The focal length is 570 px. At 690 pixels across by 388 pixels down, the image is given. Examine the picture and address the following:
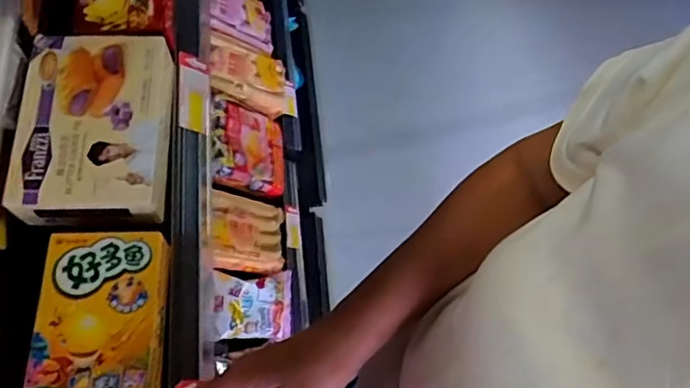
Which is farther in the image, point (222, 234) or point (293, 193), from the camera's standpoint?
point (293, 193)

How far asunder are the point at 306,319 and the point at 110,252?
92.2cm

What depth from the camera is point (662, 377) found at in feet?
0.742

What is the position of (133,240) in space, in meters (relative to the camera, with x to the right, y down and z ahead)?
(-0.177, 0.039, 0.479)

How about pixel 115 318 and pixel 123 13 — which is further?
pixel 123 13

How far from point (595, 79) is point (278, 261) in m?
0.798

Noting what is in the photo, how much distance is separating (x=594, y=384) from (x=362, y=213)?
2.217m

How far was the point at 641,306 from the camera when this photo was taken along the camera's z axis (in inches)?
9.65

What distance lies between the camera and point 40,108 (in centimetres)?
50.4

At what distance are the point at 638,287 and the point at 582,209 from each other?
62mm

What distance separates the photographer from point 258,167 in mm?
1097

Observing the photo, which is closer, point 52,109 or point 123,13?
point 52,109

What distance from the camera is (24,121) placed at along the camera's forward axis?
1.630 feet

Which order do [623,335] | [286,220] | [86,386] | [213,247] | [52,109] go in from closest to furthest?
1. [623,335]
2. [86,386]
3. [52,109]
4. [213,247]
5. [286,220]

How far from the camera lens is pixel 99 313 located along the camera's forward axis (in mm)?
452

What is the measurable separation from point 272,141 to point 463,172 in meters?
1.629

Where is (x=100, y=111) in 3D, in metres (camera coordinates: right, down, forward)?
(-0.219, -0.074, 0.512)

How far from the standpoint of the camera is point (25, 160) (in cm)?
48.6

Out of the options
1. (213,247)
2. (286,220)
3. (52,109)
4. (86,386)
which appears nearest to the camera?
(86,386)

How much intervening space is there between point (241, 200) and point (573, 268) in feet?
2.784

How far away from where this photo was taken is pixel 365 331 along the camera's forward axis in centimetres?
41.8

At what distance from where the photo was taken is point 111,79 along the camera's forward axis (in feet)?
1.719

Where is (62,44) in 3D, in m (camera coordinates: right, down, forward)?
(-0.266, -0.141, 0.539)
